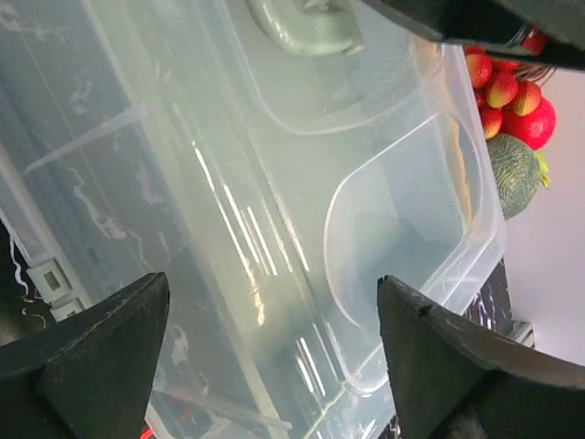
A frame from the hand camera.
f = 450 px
**Question:** Range to the spot at pixel <483, 26> in inches?
**Answer:** 6.1 in

**Question:** What's the camera's distance to the spot at pixel <160, 149> in inches?
**Answer:** 5.4 in

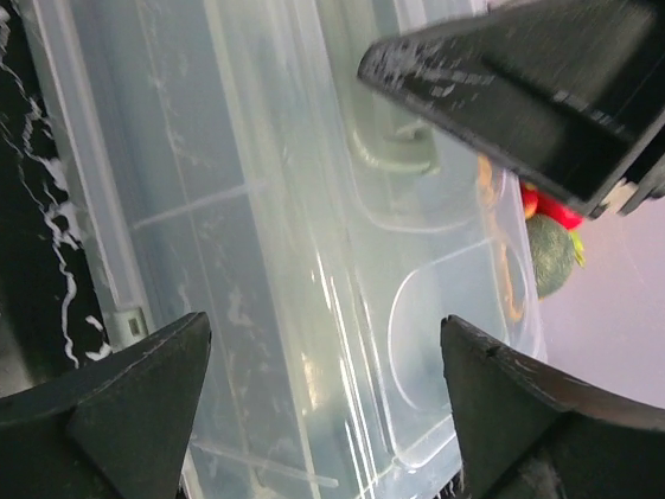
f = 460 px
**Question:** Range to the spot at pixel <136, 498> in inches?
**Answer:** 3.6 in

**Question:** What's the camera's distance to the spot at pixel <59, 369> in inches?
**Answer:** 11.2 in

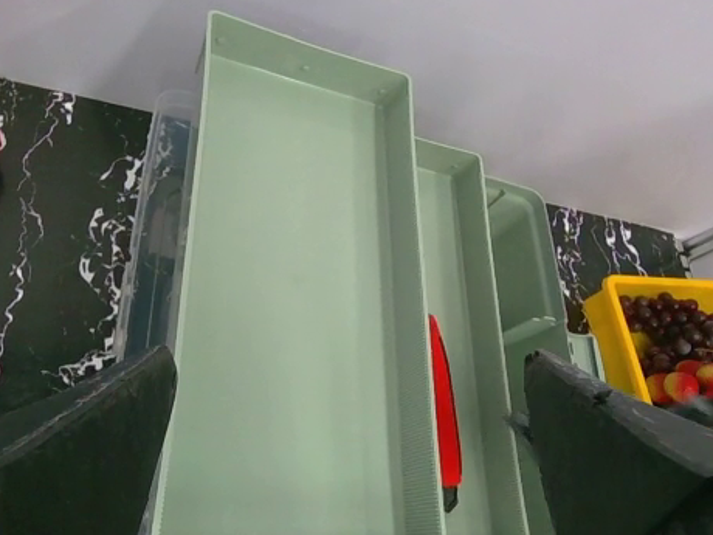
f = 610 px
**Question:** Range to the spot at pixel <391, 290> in inches?
**Answer:** 17.8 in

**Question:** What's the camera's distance to the spot at pixel <301, 154> in inches?
**Answer:** 18.4 in

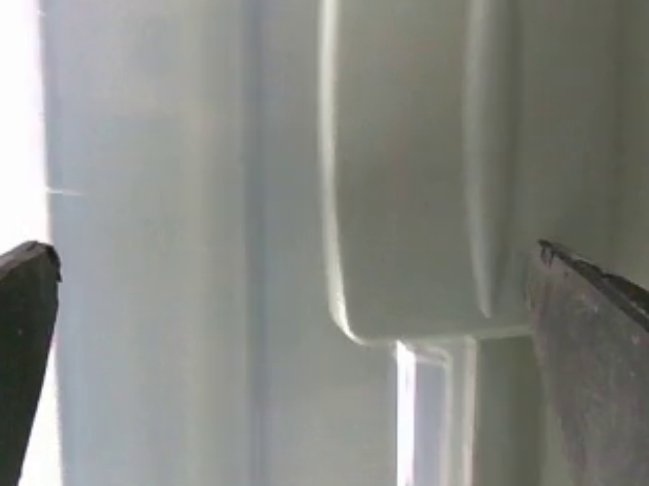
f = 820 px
**Question:** Range to the spot at pixel <55, 408> in inches?
**Answer:** 7.6 in

**Question:** What's the camera's distance to the spot at pixel <423, 302> in inches?
**Answer:** 6.1 in

